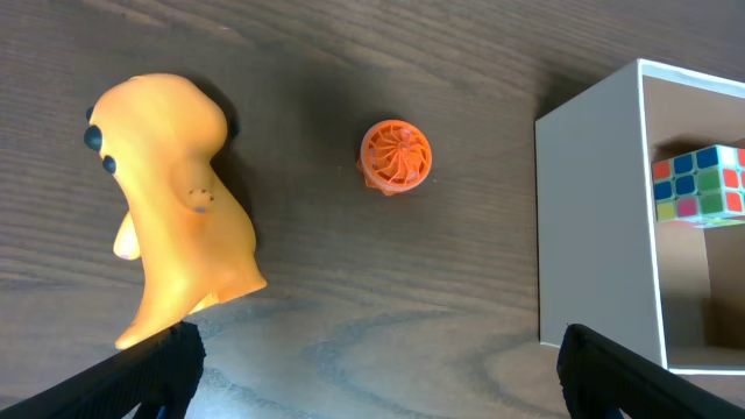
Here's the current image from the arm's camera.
Q1. How big is the sideways gap from the hand to the orange toy seen at (156, 133), and which way? Give it in centimeters.
A1. 11.4 cm left

Q2. For alignment with the colourful puzzle cube seen at (700, 178), is a left correction of the hand required? Reply YES or NO.
A2. NO

Q3. What advance is still needed to bring the fingertips level with the orange toy seen at (156, 133)? Give it in centimeters.
A3. approximately 12.3 cm

Q4. Along the gripper's pointing direction, how far is the fingertip plane from the colourful puzzle cube seen at (700, 178)? Give it in centimeters.
A4. approximately 21.9 cm

